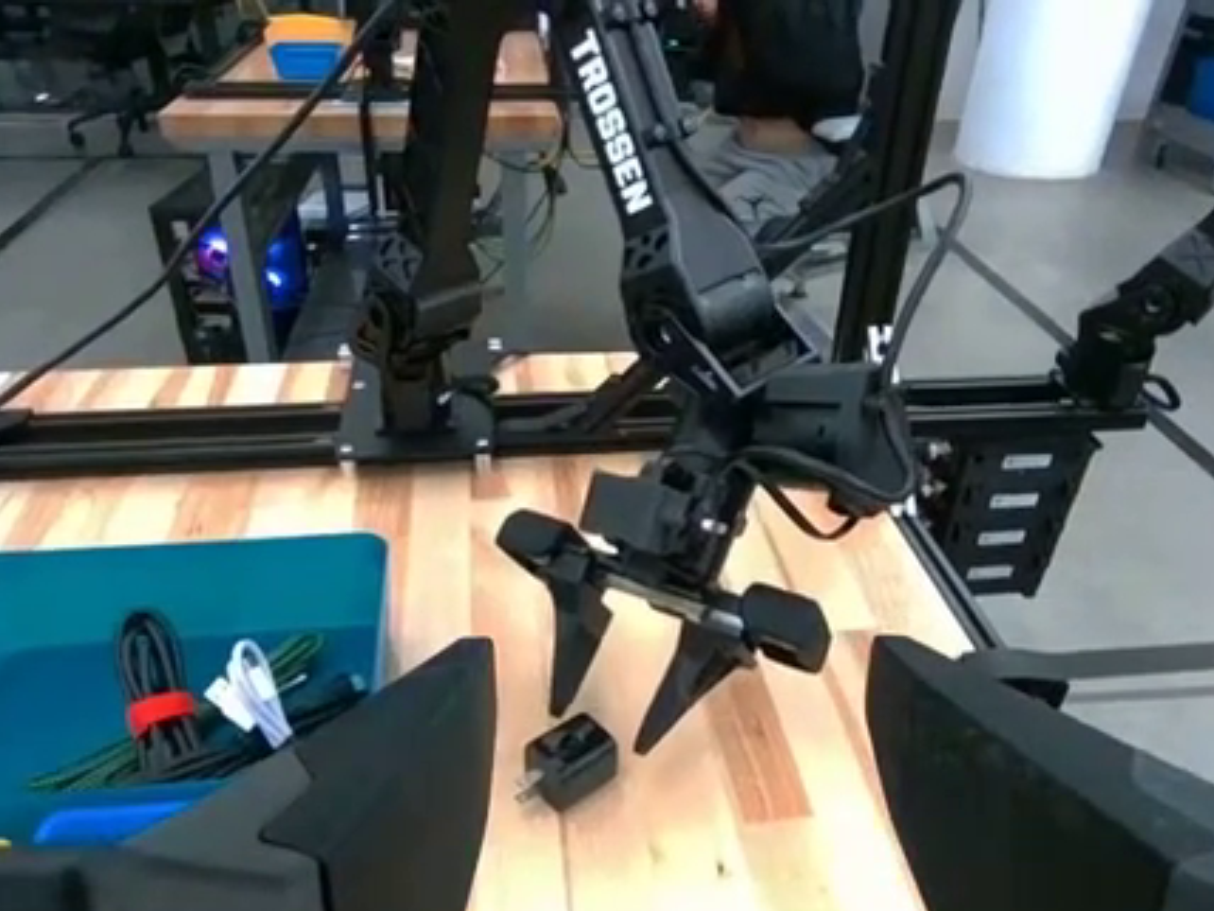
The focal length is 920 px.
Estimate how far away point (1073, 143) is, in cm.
460.9
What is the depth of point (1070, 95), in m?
4.449
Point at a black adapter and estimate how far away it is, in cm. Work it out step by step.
Location: (574, 756)
Opposite edges: (517, 793), (610, 739)
Apparent size = sqrt((610 - 517)^2 + (793 - 739)^2) = 108 px
Actual size ≈ 5.8 cm
Distance = focal length * actual size / apparent size = 920 * 5.8 / 108 = 49.4 cm
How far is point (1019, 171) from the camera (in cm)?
470.7
